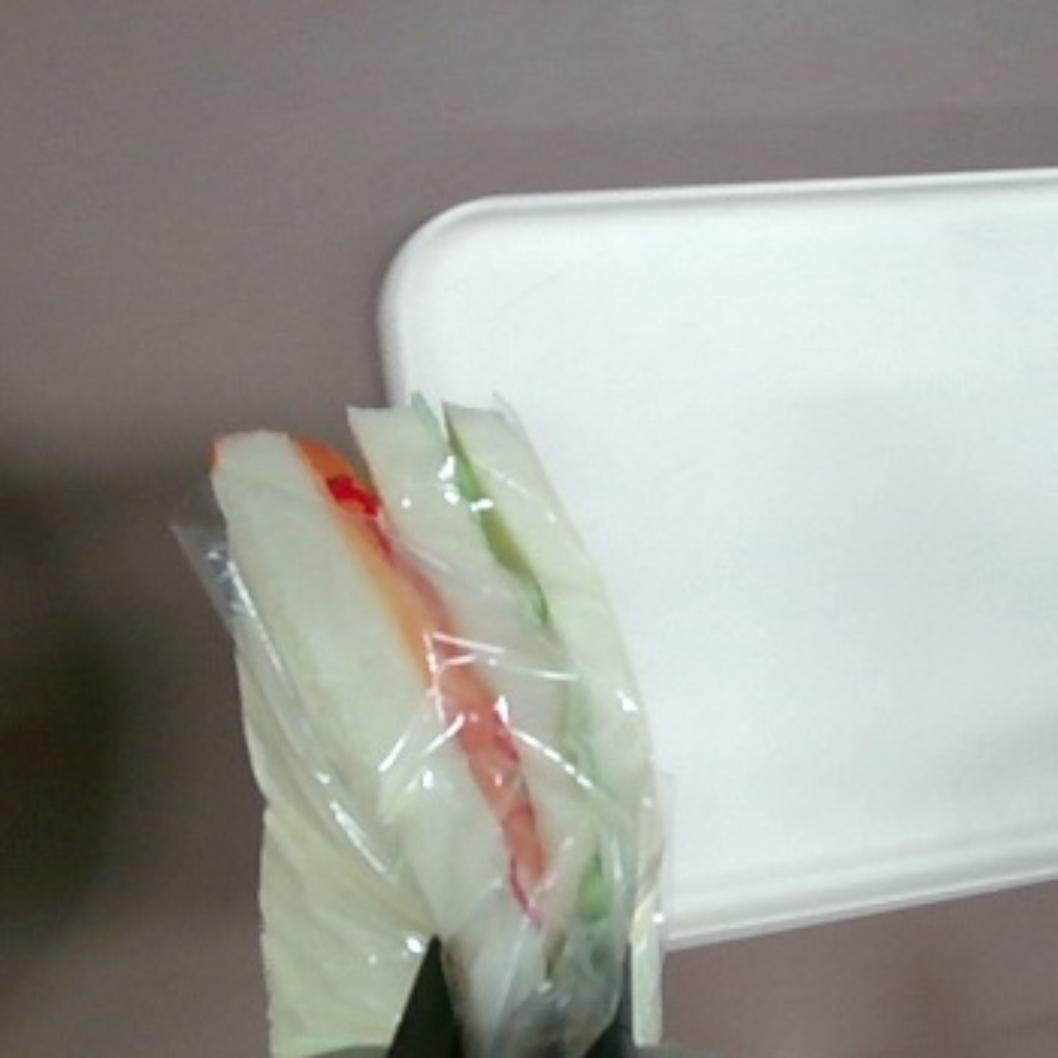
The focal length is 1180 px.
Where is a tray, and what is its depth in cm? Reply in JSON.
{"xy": [965, 442], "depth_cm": 41.0}
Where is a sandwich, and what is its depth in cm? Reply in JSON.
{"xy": [436, 726], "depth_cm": 14.0}
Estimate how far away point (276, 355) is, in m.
0.35
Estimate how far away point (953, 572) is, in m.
0.42
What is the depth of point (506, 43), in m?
0.34
